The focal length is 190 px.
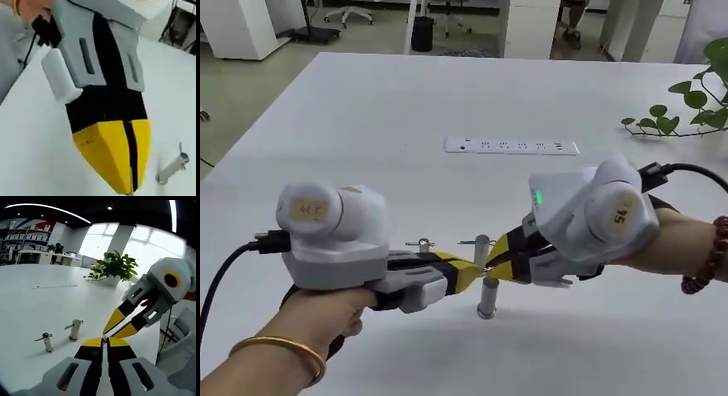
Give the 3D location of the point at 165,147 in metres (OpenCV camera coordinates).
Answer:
(0.102, 0.074, 0.268)

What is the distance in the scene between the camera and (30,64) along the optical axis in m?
0.350

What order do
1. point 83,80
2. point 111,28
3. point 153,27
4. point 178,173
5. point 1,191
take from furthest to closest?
point 153,27, point 178,173, point 1,191, point 111,28, point 83,80

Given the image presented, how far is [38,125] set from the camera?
0.258 m

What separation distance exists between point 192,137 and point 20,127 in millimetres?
275

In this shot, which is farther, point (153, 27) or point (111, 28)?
point (153, 27)

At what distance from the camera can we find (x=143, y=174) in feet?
0.377

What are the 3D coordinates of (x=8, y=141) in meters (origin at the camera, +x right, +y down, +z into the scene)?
(-0.120, 0.053, 0.230)

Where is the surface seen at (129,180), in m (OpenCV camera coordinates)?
(0.018, 0.048, 0.103)

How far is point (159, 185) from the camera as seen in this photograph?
0.221 meters

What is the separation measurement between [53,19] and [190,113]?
31.2 cm

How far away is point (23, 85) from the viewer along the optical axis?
0.308 m

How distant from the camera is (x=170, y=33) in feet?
7.440

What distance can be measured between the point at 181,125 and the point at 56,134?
0.691ft

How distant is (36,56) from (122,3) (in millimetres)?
288

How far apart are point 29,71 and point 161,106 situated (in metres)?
0.248

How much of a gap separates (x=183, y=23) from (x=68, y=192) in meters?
2.438

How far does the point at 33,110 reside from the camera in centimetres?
27.4

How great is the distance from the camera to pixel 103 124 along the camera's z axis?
3.99 inches

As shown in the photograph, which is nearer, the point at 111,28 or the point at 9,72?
the point at 111,28

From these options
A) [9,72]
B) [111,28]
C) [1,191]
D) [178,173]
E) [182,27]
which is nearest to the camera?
[111,28]

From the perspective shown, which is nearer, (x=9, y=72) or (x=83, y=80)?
(x=83, y=80)

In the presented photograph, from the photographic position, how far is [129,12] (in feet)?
0.439
